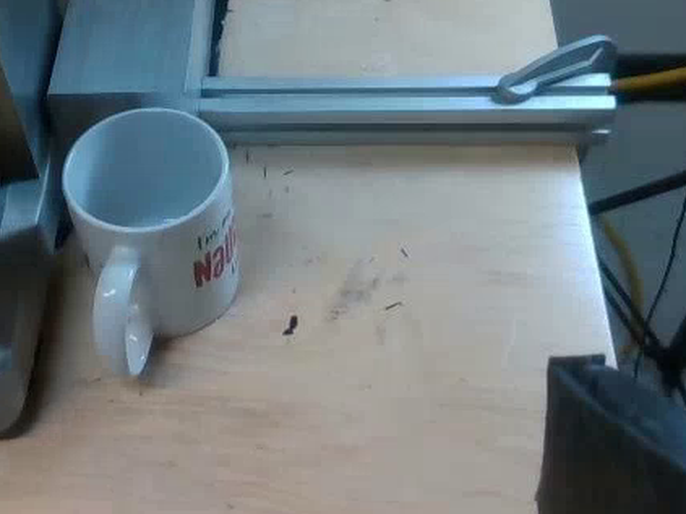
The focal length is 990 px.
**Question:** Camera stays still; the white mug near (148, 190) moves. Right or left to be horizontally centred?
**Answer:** Right

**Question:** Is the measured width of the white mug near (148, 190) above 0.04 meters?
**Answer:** Yes

